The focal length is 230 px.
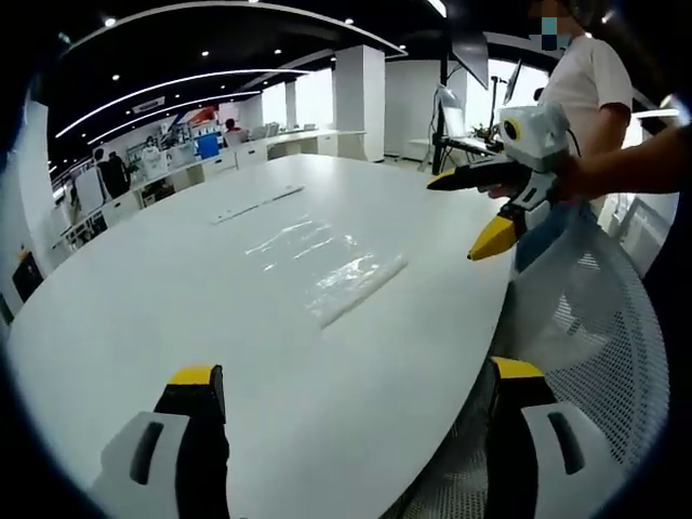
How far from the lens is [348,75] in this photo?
11.455 feet

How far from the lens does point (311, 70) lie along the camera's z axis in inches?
166.38

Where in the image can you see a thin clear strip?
[257, 203]

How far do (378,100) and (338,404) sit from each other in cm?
503.5

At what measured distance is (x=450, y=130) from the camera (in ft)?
2.642

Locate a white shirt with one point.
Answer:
(589, 77)

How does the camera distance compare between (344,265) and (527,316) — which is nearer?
(527,316)

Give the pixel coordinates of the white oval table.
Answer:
[151, 314]

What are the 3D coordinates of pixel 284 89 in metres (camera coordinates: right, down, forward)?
(-1.952, -4.941, 4.952)

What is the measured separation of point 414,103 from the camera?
12.481 feet

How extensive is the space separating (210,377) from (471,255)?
0.201m

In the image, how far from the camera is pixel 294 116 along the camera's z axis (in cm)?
525.2

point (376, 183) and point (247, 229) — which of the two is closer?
point (247, 229)

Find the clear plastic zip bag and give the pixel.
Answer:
[324, 265]

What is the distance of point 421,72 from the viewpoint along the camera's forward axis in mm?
3366

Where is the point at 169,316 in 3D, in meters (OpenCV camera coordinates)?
(-0.261, 0.075, 0.241)

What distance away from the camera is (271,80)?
4897 millimetres

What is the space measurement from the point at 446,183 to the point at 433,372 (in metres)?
0.213

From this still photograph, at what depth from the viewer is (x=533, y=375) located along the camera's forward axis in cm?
6.6

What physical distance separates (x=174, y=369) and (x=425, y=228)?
0.470 m

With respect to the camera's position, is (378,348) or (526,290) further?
(526,290)
